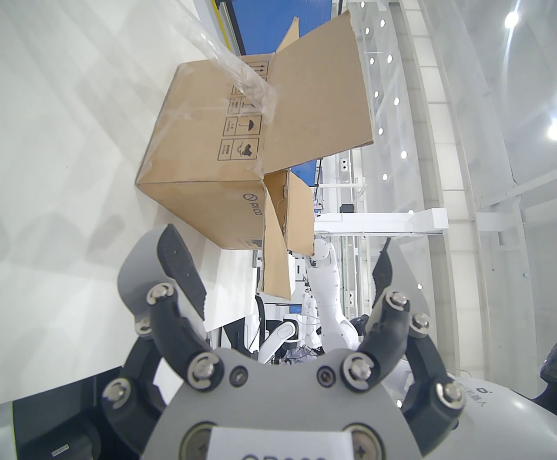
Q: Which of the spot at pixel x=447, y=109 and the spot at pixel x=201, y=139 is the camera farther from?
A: The spot at pixel x=447, y=109.
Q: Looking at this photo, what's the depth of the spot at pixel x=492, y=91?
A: Around 5.30 m.
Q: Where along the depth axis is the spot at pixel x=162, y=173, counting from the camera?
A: Around 0.26 m.
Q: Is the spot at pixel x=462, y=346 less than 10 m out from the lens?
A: Yep.
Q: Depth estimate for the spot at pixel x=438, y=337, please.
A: Around 7.09 m.
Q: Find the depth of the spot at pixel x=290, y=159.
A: Around 0.23 m.
